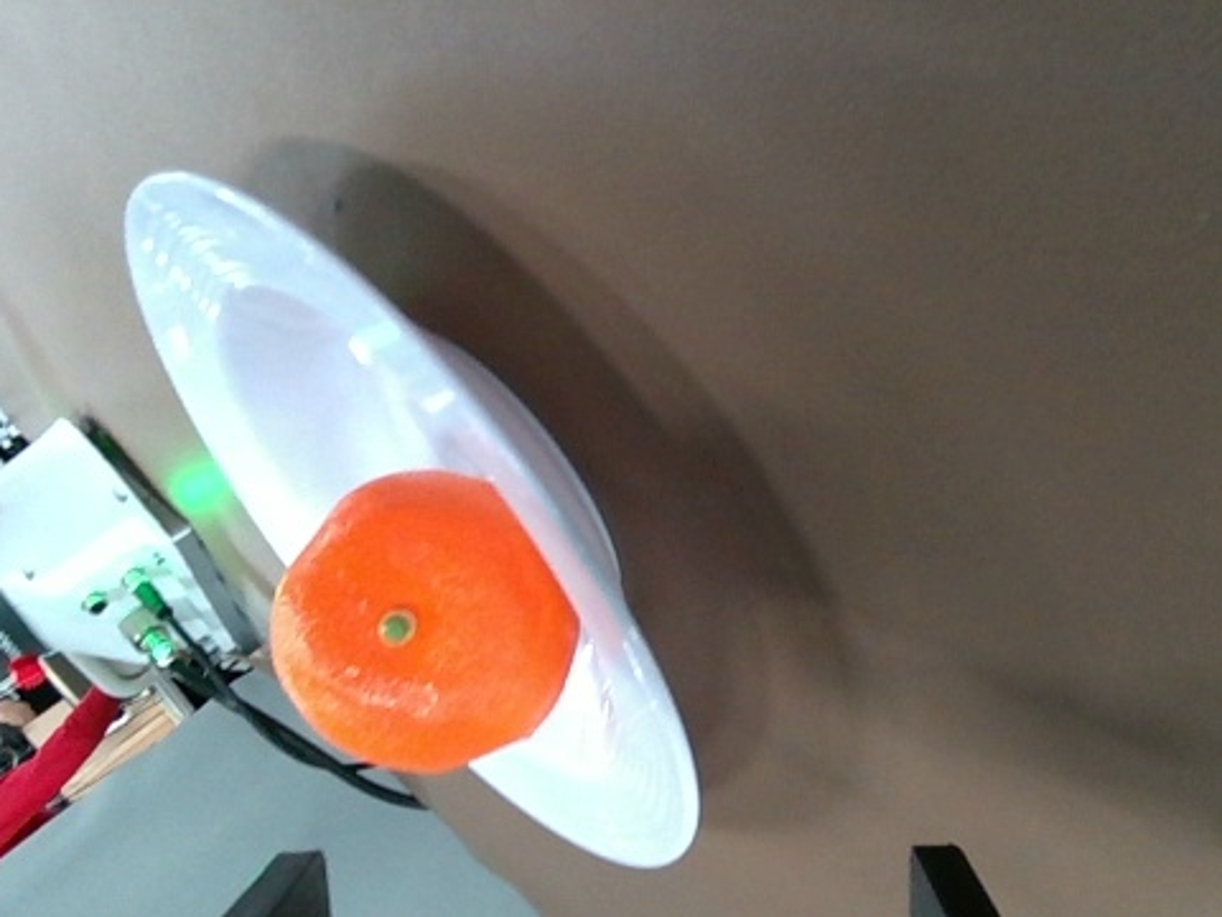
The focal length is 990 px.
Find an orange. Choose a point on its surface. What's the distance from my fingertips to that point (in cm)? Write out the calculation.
Where the fingertips would meet: pixel (623, 862), depth ~ 16.4 cm
Orange: pixel (423, 627), depth ~ 21.6 cm
Ahead = object depth - fingertip depth = 21.6 - 16.4 = 5.2 cm
Right of the fingertips ~ -4.7 cm
Down from the fingertips ~ -3.2 cm
Total distance = sqrt(ahead**2 + right**2 + down**2) = sqrt(5.2**2 + (-4.7)**2 + (-3.2)**2) = 7.7 cm
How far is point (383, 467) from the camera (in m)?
0.307
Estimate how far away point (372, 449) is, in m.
0.304
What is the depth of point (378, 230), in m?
0.240
